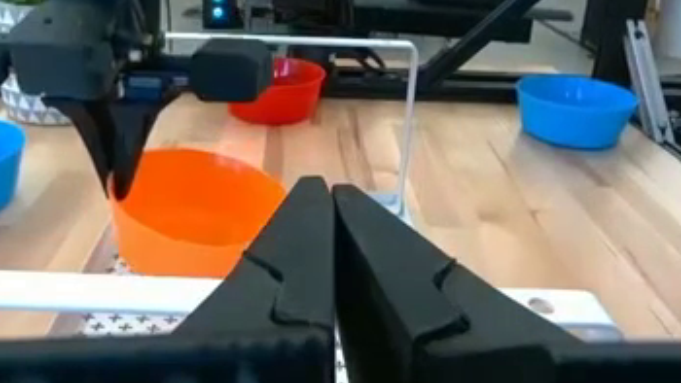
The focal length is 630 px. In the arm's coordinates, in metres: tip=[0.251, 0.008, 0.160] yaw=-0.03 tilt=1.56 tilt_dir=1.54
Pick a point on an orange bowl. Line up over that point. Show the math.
Orange bowl: at (197, 207)
Spot straight below the gripper: below the picture
Error right in the picture ≈ -0.062 m
Error up in the picture ≈ 0.279 m
Picture right, in the arm's axes = (cos(yaw), sin(yaw)) = (cos(-0.03), sin(-0.03)) = (1.000, -0.030)
Picture up, in the arm's axes = (-sin(yaw), cos(yaw)) = (0.030, 1.000)
Move = error right × picture right + error up × picture up = -0.062 × (1.000, -0.030) + 0.279 × (0.030, 1.000) = (-0.054, 0.281) m
Goal = tip + move = (0.251, 0.008) + (-0.054, 0.281) = (0.197, 0.289) m
Distance to move = √((-0.054)² + 0.281²) = 0.286 m
Lined up before the move (within 0.02 m)? 0.286 ≥ 0.02, so no
